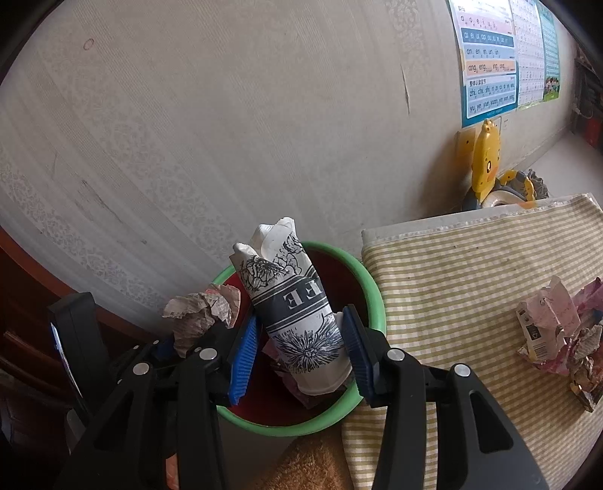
What is the distance between the camera and the yellow duck toy at (488,158)? Answer in a sentence. The distance between the camera and the yellow duck toy at (488,158) comes out to 41.9 centimetres.
Point (210,187) or the newspaper ball at (204,313): which one is farther away from the camera? Answer in a sentence. In this photo, of point (210,187) and the newspaper ball at (204,313), the more distant one is point (210,187).
Quick one: point (173,372) nearer the lens than the bin at (371,298)? Reply YES or NO. YES
I'd like the distance from the camera to the yellow checked cloth at (471,271). Answer in a sentence. From the viewpoint of this photo, the yellow checked cloth at (471,271) is 21.8 centimetres away.
Find the real distance, not the image one, between point (230,152) and the yellow duck toy at (488,158). Reply in plain English. Straight-line distance, point (230,152) to the yellow duck toy at (488,158): 61.3 centimetres.
Range to point (120,256)? Answer in a sentence. Point (120,256) has a depth from the camera of 37.8 centimetres.
Along the viewing direction, how far away is point (389,130)? Answer in a sentence. The camera is separated from point (389,130) by 39.5 centimetres.
What's the camera depth reading for point (479,238)? Answer in a sentence. From the viewpoint of this photo, point (479,238) is 23.4 centimetres away.
